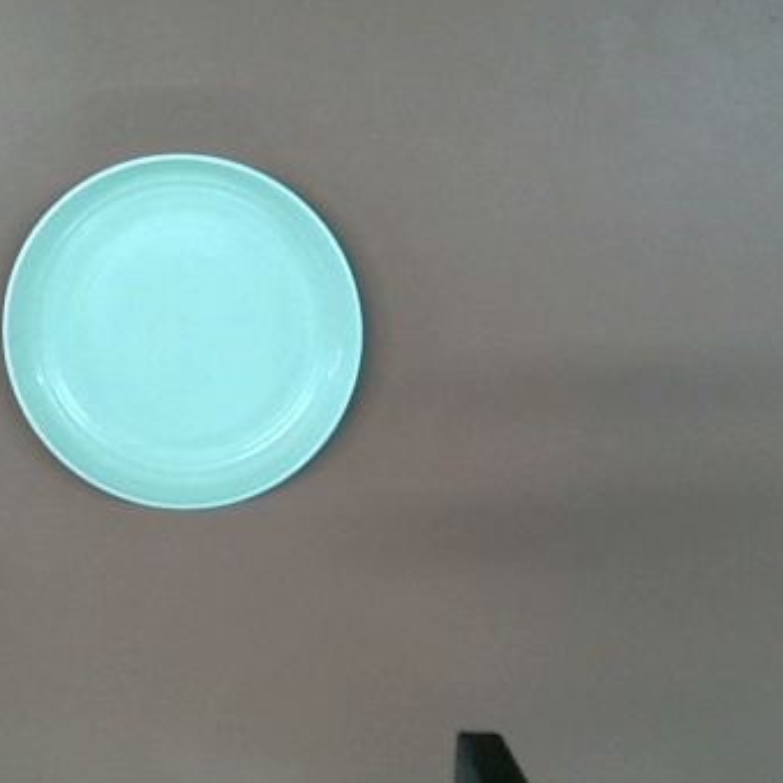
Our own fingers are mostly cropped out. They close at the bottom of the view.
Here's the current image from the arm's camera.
Input: vertical distance from gripper axis to the blue plate at pixel (185, 312) (end-effector frame) (centimeters)?
Output: Up 8.3cm.
Input: What's the lateral misalignment of the blue plate at pixel (185, 312) relative to the jaws (centimeters)?
Output: Left 2.8cm.
Input: How far away along the pointing direction is the blue plate at pixel (185, 312) from the gripper fingertips (centimeters)?
Output: 35.9cm.
